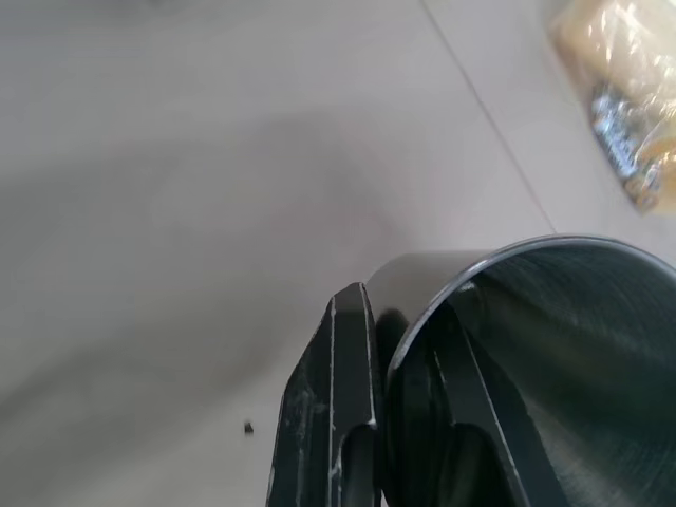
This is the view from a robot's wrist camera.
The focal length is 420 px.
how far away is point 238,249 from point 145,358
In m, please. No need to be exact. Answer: 0.04 metres
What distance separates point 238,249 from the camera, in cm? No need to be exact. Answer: 13 centimetres
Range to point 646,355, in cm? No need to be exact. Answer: 8 centimetres
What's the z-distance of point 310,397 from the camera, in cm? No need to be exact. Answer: 6 centimetres
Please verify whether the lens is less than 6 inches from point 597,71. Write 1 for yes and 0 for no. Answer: 0
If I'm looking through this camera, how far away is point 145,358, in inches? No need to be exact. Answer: 4 inches
